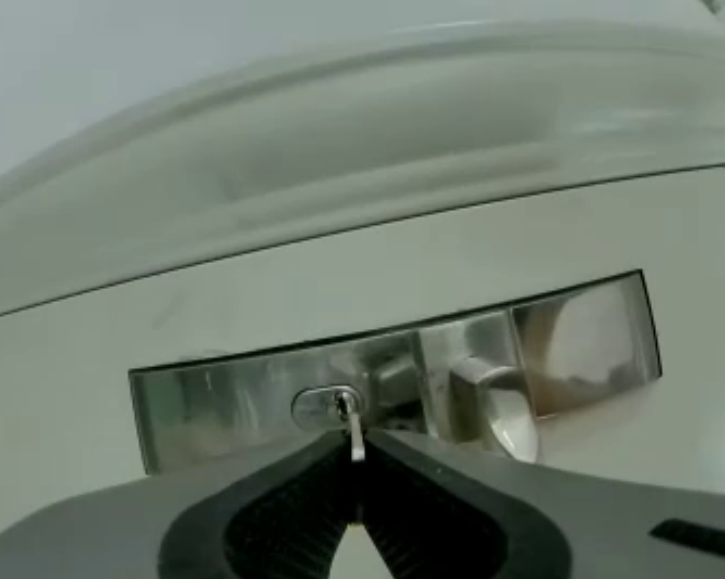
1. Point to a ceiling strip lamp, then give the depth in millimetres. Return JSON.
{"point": null, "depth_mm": null}
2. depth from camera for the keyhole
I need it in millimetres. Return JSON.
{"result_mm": 170}
